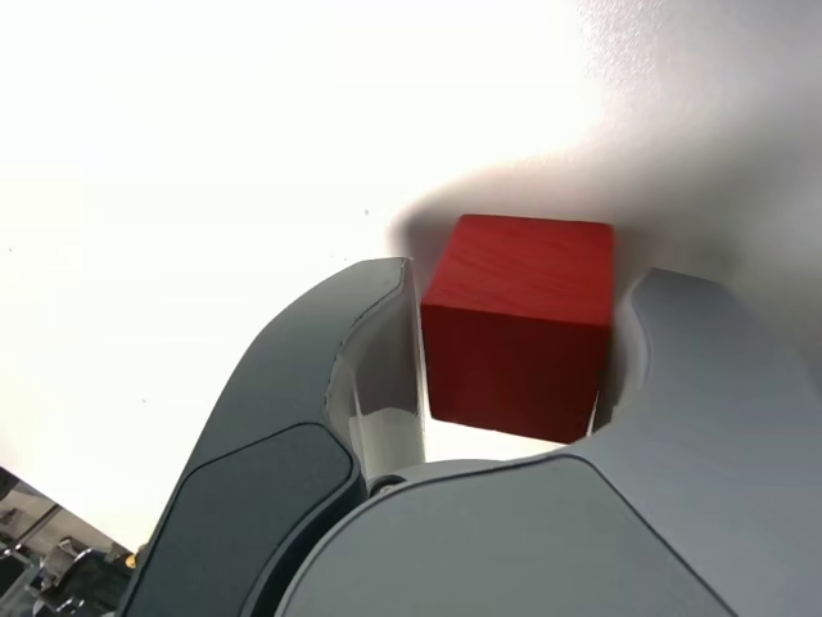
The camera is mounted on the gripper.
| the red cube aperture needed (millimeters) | 38 |
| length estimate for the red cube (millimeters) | 54 |
